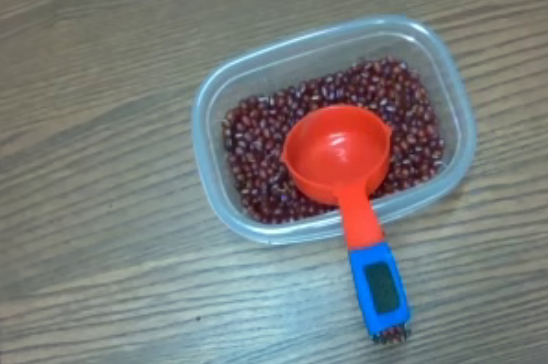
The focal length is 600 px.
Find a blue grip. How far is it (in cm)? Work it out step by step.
Pixel: (381, 291)
Endpoints: (368, 247), (390, 327)
Size in the image = sqrt((390 - 368)**2 + (327 - 247)**2) = 83 px
Real size ~ 4.1 cm
Depth = focal length * real size / size in the image = 600 * 4.1 / 83 = 29.6 cm
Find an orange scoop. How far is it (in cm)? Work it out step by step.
Pixel: (335, 155)
Endpoints: (291, 173), (383, 179)
Size in the image = sqrt((383 - 291)**2 + (179 - 173)**2) = 92 px
Real size ~ 5.7 cm
Depth = focal length * real size / size in the image = 600 * 5.7 / 92 = 37.2 cm
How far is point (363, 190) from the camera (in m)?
0.335
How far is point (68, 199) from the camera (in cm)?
42.9
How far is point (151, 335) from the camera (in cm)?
39.9
